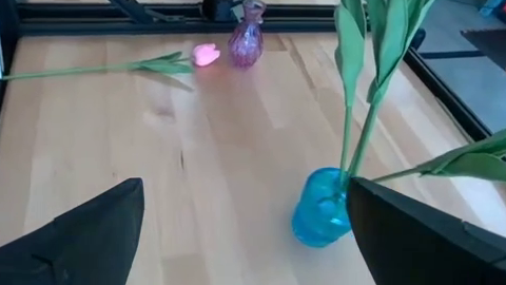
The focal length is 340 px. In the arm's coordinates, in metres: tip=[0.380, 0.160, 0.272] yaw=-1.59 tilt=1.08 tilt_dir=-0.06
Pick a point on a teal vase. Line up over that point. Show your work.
Teal vase: pixel (322, 207)
Going straight down, the gripper lands: below the picture
Offset right in the picture ~ 0.115 m
Offset up in the picture ~ 0.120 m
Picture right, in the arm's axes = (cos(yaw), sin(yaw)) = (cos(-1.59), sin(-1.59)) = (-0.019, -1.000)
Picture up, in the arm's axes = (-sin(yaw), cos(yaw)) = (1.000, -0.019)
Move = offset right * picture right + offset up * picture up = 0.115 * (-0.019, -1.000) + 0.120 * (1.000, -0.019) = (0.118, -0.117) m
Goal = tip + move = (0.380, 0.160) + (0.118, -0.117) = (0.498, 0.043) m
Distance to move = sqrt(0.118**2 + (-0.117)**2) = 0.166 m
Lined up to begin with (within 0.02 m)? 0.166 >= 0.02, so no
